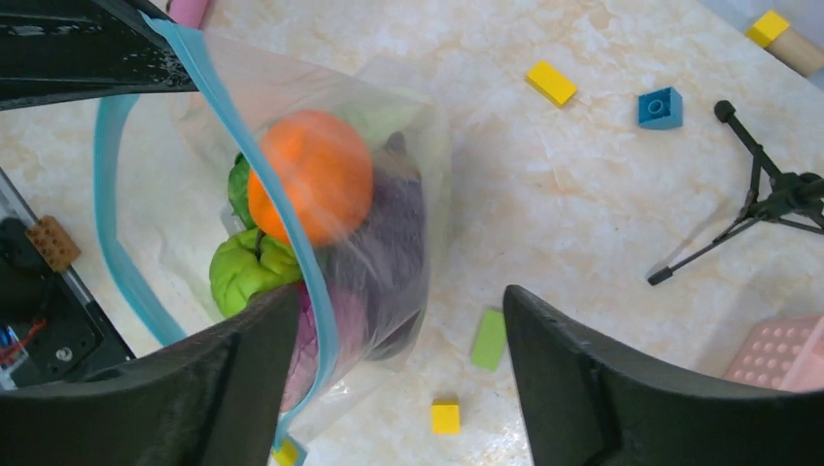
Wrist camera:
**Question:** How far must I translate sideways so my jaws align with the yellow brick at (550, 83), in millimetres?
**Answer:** right: 149 millimetres

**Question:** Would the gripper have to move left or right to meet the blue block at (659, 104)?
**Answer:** right

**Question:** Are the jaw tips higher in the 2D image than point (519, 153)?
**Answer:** no

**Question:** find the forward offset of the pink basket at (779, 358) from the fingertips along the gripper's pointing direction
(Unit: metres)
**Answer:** 0.055 metres

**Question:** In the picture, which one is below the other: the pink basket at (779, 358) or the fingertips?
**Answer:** the pink basket at (779, 358)

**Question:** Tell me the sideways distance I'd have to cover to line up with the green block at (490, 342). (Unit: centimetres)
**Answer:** right: 7.7 centimetres

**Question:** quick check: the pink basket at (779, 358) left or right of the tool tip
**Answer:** right

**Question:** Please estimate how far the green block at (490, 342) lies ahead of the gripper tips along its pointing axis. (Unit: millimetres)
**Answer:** 98 millimetres

